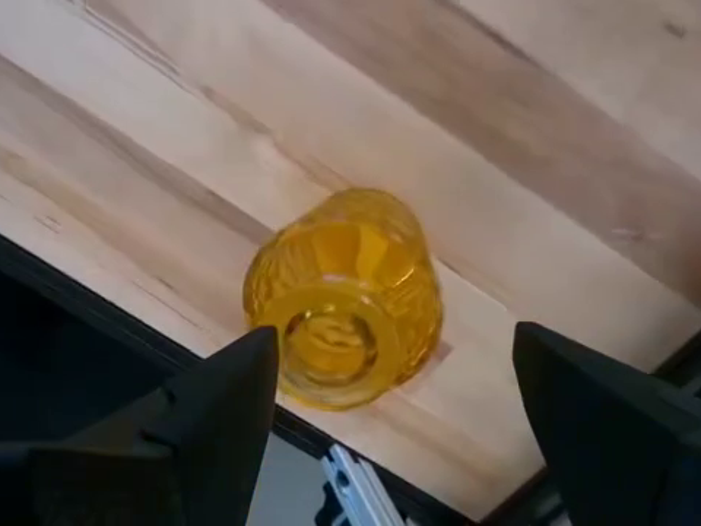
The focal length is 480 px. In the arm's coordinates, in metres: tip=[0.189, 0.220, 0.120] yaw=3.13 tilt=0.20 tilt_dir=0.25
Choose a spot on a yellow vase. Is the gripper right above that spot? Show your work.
Yellow vase: pixel (329, 316)
Going straight down, the gripper lands at: (426, 197)
Offset right in the image ≈ -0.024 m
Offset up in the image ≈ -0.013 m
Image right, in the arm's axes = (cos(yaw), sin(yaw)) = (cos(3.13), sin(3.13)) = (-1.000, 0.012)
Image up, in the arm's axes = (-sin(yaw), cos(yaw)) = (-0.012, -1.000)
Move = offset right × image right + offset up × image up = -0.024 × (-1.000, 0.012) + (-0.013) × (-0.012, -1.000) = (0.024, 0.013) m
Target = tip + move = (0.189, 0.220) + (0.024, 0.013) = (0.213, 0.233) m
Distance to move = √(0.024² + 0.013²) = 0.027 m
Lined up (within 0.02 m)? 0.027 ≥ 0.02, so no
